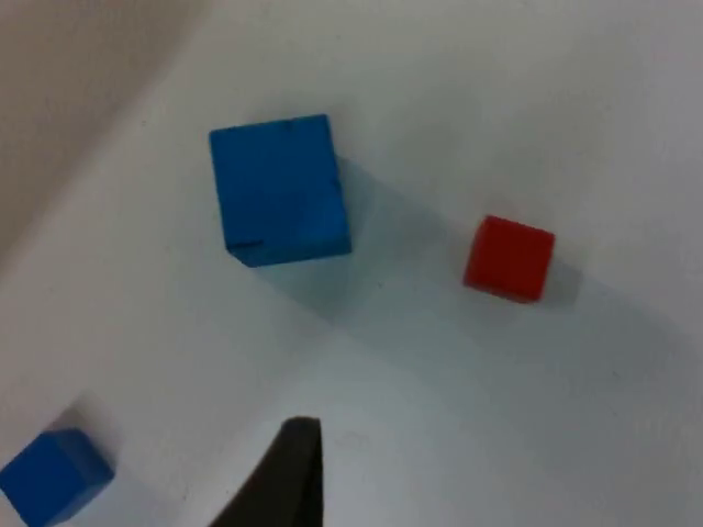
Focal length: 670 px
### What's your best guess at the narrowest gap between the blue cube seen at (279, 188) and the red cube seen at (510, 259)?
5.0 cm

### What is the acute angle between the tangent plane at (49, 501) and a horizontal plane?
3°

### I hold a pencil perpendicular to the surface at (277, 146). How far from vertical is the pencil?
1°

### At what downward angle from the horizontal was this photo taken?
80°

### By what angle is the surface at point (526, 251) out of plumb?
88°

